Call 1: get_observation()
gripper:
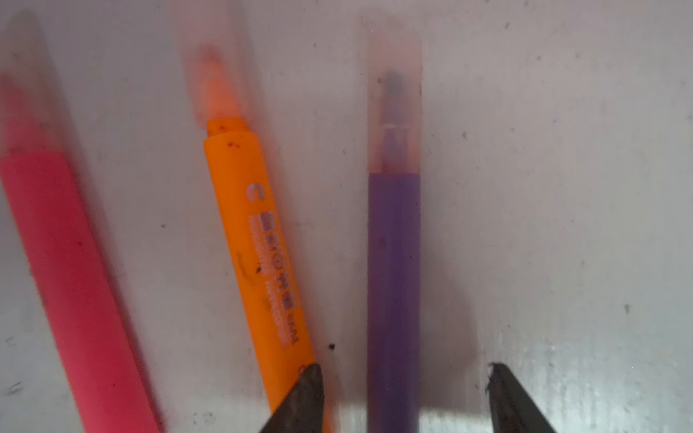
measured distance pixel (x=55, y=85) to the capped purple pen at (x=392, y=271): 12.1 centimetres
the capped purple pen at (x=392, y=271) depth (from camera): 10.0 centimetres
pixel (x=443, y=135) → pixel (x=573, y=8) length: 4.9 centimetres
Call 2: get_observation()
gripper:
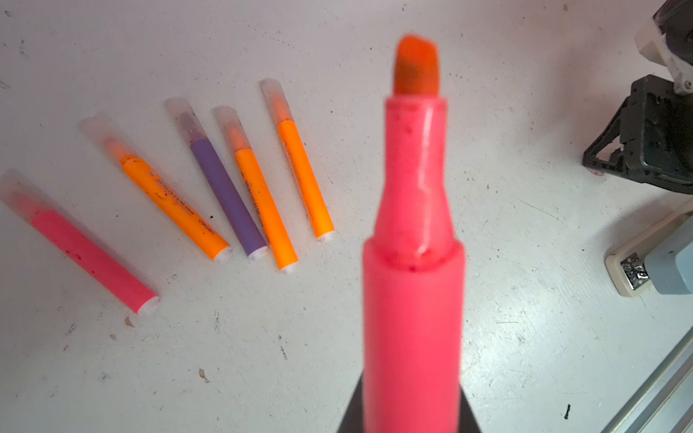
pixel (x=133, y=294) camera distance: 27.8 centimetres
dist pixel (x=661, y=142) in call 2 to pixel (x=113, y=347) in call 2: 41.1 centimetres
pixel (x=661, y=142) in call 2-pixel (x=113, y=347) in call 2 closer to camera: Pixel (x=661, y=142) in call 2
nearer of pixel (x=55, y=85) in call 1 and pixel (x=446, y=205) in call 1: Pixel (x=446, y=205) in call 1
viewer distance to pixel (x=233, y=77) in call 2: 31.1 centimetres
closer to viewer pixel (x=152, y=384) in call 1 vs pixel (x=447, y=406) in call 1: Pixel (x=447, y=406) in call 1
